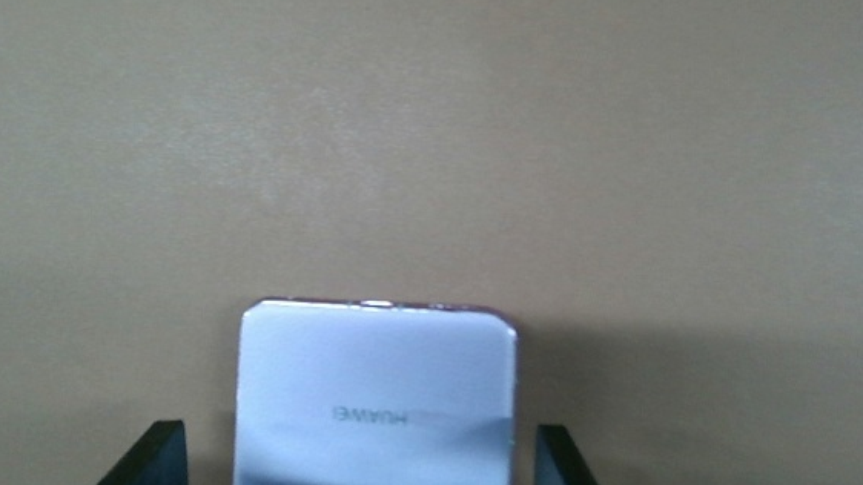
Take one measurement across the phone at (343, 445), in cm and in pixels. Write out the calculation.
Real span: about 7.2 cm
Edge pixels: (237, 442), (510, 452)
Span in the image = sqrt((510 - 237)^2 + (452 - 442)^2) = 273 px
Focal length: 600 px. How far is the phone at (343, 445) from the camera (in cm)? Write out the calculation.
Depth = focal length * real span / span in the image = 600 * 7.2 / 273 = 15.8 cm
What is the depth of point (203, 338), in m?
0.175
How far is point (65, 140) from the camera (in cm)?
18.0
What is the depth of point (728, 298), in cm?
16.9
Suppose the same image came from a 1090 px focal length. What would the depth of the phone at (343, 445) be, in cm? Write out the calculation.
Depth = focal length * real span / span in the image = 1090 * 7.2 / 273 = 28.7 cm
